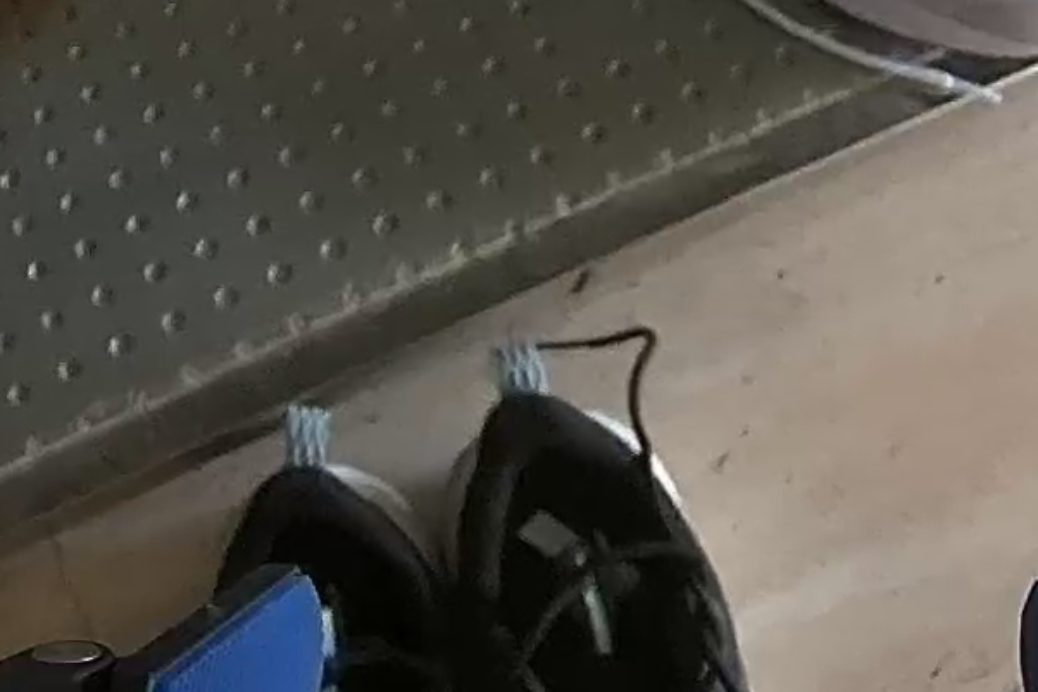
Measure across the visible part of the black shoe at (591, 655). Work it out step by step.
Real span ≈ 7.3 cm
Edge pixels: (467, 684), (731, 623)
Span in pixels = √((731 - 467)² + (684 - 623)²) = 271 px
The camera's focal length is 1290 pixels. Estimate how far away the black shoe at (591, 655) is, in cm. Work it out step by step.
Depth = focal length · real span / span in pixels = 1290 · 7.3 / 271 = 34.7 cm
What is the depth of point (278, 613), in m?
0.121
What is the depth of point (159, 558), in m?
0.416
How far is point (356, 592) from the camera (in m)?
0.335
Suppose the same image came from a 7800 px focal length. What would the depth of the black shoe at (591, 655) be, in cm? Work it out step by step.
Depth = focal length · real span / span in pixels = 7800 · 7.3 / 271 = 210.1 cm
